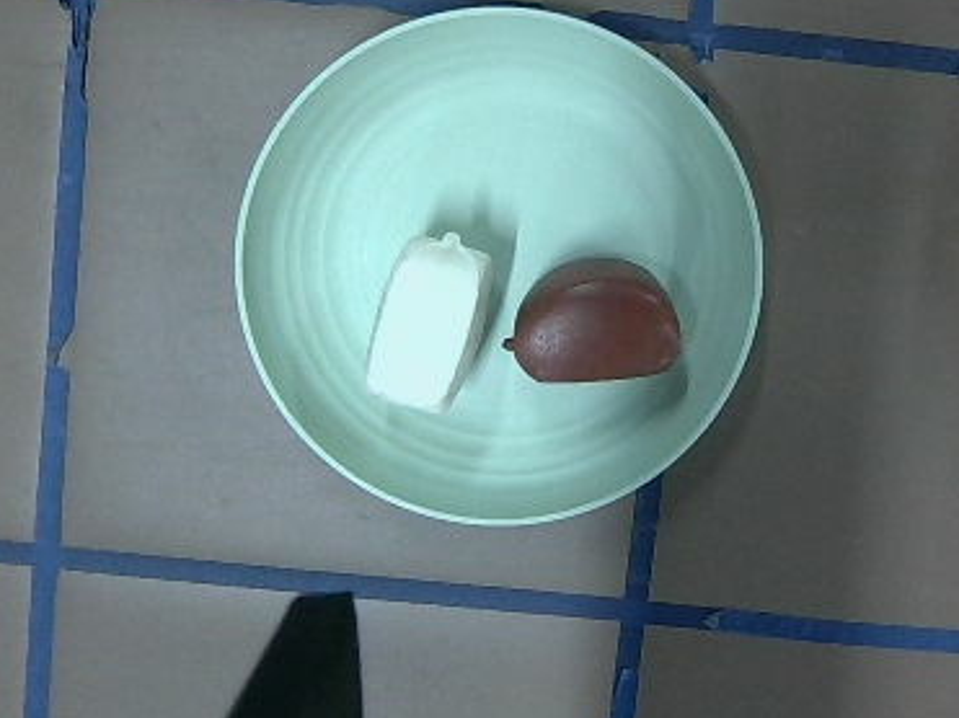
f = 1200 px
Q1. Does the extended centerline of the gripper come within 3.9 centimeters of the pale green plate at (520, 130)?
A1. No.

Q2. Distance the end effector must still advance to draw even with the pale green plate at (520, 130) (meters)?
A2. The fingertips would draw even with the pale green plate at (520, 130) after a forward move of 0.322 meters.

